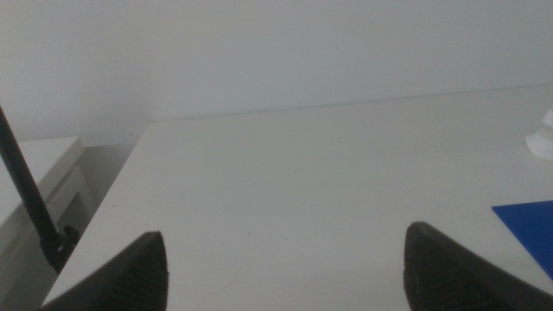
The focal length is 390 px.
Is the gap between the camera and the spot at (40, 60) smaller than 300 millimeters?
No.
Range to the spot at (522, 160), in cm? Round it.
The spot at (522, 160) sits about 44 centimeters away.
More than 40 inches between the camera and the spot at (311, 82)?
No.
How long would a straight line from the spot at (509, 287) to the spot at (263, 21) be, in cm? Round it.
Close to 54 centimeters.
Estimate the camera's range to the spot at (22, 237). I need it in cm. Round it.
Roughly 44 centimeters.
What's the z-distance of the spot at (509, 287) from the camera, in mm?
About 79 millimeters.
